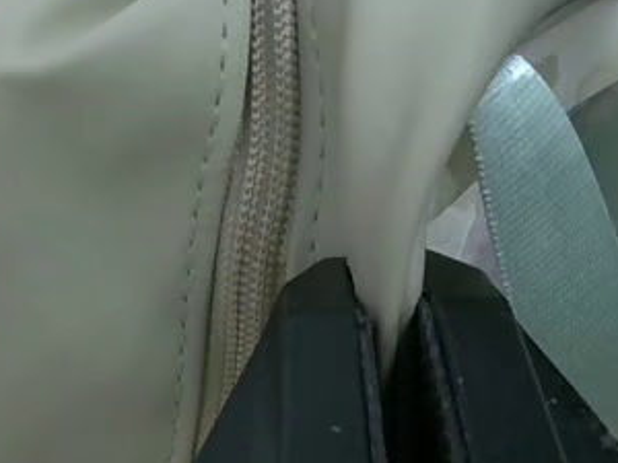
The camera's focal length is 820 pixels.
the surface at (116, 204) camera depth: 10cm.
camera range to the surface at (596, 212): 11cm.
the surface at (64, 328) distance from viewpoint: 11cm.
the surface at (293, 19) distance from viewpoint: 10cm.
